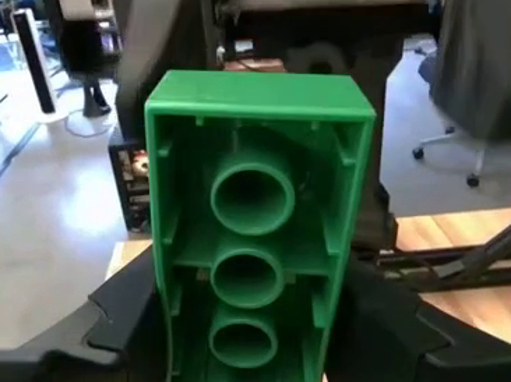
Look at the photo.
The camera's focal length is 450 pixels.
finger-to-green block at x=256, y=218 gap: 3.8 centimeters
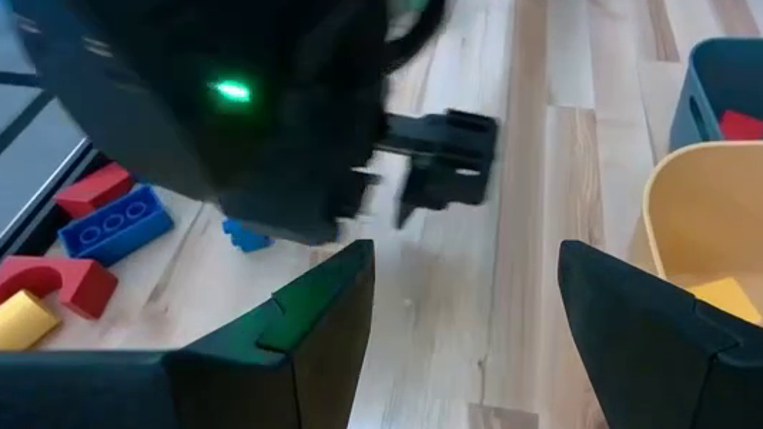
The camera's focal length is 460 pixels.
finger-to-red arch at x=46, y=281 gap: 33.0 centimeters
